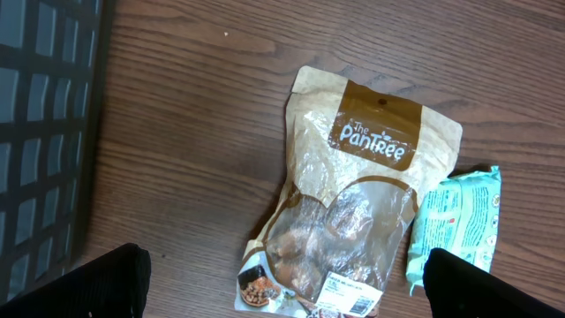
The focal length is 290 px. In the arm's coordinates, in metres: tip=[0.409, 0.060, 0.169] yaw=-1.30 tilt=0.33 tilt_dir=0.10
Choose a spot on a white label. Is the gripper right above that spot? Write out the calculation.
White label: at (348, 297)
Spot straight below the gripper: (271, 171)
Offset right in the image ≈ 0.067 m
Offset up in the image ≈ -0.105 m
Image right, in the arm's axes = (cos(yaw), sin(yaw)) = (cos(-1.30), sin(-1.30)) = (0.267, -0.964)
Image up, in the arm's axes = (-sin(yaw), cos(yaw)) = (0.964, 0.267)
Move = offset right * image right + offset up * image up = 0.067 * (0.267, -0.964) + (-0.105) * (0.964, 0.267) = (-0.083, -0.093) m
New position = tip + move = (0.409, 0.060) + (-0.083, -0.093) = (0.326, -0.033) m
Distance to move = sqrt((-0.083)^2 + (-0.093)^2) = 0.125 m
Lined up (within 0.02 m)? 0.125 >= 0.02, so no
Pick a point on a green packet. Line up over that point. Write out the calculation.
Green packet: at (455, 221)
Spot straight below the gripper: (271, 171)
Offset right in the image ≈ 0.165 m
Offset up in the image ≈ -0.040 m
Image right, in the arm's axes = (cos(yaw), sin(yaw)) = (cos(-1.30), sin(-1.30)) = (0.267, -0.964)
Image up, in the arm's axes = (-sin(yaw), cos(yaw)) = (0.964, 0.267)
Move = offset right * image right + offset up * image up = 0.165 * (0.267, -0.964) + (-0.040) * (0.964, 0.267) = (0.005, -0.170) m
New position = tip + move = (0.409, 0.060) + (0.005, -0.170) = (0.414, -0.110) m
Distance to move = sqrt(0.005^2 + (-0.170)^2) = 0.170 m
Lined up before moving (within 0.02 m)? 0.170 >= 0.02, so no
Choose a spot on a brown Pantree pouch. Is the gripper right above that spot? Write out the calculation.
Brown Pantree pouch: at (373, 144)
Spot straight below the gripper: (271, 171)
Offset right in the image ≈ 0.083 m
Offset up in the image ≈ 0.030 m
Image right, in the arm's axes = (cos(yaw), sin(yaw)) = (cos(-1.30), sin(-1.30)) = (0.267, -0.964)
Image up, in the arm's axes = (-sin(yaw), cos(yaw)) = (0.964, 0.267)
Move = offset right * image right + offset up * image up = 0.083 * (0.267, -0.964) + 0.030 * (0.964, 0.267) = (0.051, -0.072) m
New position = tip + move = (0.409, 0.060) + (0.051, -0.072) = (0.460, -0.012) m
Distance to move = sqrt(0.051^2 + (-0.072)^2) = 0.088 m
Lined up (within 0.02 m)? 0.088 >= 0.02, so no
